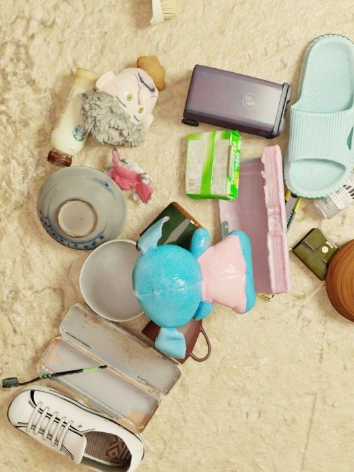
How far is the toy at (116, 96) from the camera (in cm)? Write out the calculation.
Endpoints: (138, 57), (138, 145)
Actual size ≈ 14.1 cm
Size in the image = 145 - 57 = 88 px
Focal length ≈ 600 px
Depth = focal length · actual size / size in the image = 600 · 14.1 / 88 = 96.1 cm
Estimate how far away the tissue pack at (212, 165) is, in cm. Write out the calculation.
Endpoints: (215, 131), (215, 199)
Actual size ≈ 11.0 cm
Size in the image = 199 - 131 = 68 px
Depth = focal length · actual size / size in the image = 600 · 11.0 / 68 = 97.1 cm
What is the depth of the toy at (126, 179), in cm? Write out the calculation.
Endpoints: (114, 148), (149, 203)
Actual size ≈ 10.8 cm
Size in the image = √((149 - 114)² + (203 - 148)²) = 65 px
Depth = focal length · actual size / size in the image = 600 · 10.8 / 65 = 99.7 cm
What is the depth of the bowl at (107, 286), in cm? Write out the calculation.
Endpoints: (115, 239), (115, 322)
Actual size ≈ 13.7 cm
Size in the image = 322 - 239 = 83 px
Depth = focal length · actual size / size in the image = 600 · 13.7 / 83 = 99.0 cm
